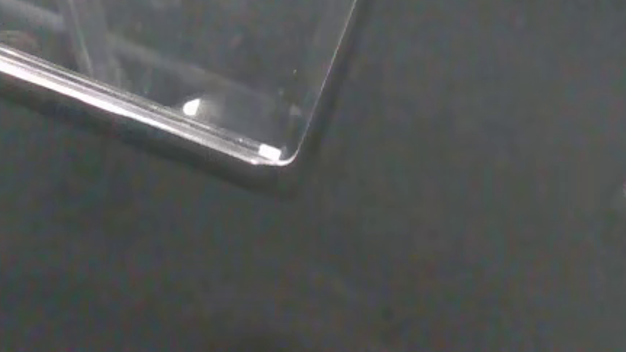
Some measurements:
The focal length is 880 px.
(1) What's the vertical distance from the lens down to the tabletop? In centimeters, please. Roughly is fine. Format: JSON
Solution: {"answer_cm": 28}
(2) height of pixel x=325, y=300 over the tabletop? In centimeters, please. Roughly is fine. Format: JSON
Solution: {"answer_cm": 0}
